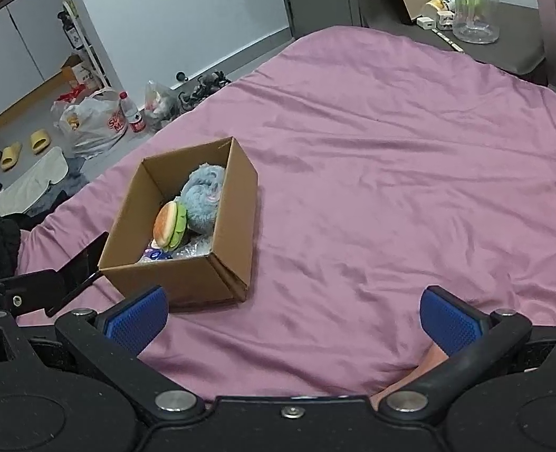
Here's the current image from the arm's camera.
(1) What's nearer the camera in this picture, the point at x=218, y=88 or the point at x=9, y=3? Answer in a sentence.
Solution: The nearer one is the point at x=218, y=88.
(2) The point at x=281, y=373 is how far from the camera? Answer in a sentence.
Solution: It's roughly 14.9 in from the lens.
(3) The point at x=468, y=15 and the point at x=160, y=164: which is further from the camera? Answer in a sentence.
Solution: I'd go with the point at x=468, y=15.
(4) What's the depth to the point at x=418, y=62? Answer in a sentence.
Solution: Its depth is about 26.3 in.
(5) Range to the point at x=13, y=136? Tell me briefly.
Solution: Close to 77.0 in.
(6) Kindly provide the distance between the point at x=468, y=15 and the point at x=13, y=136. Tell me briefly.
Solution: Just about 94.0 in.
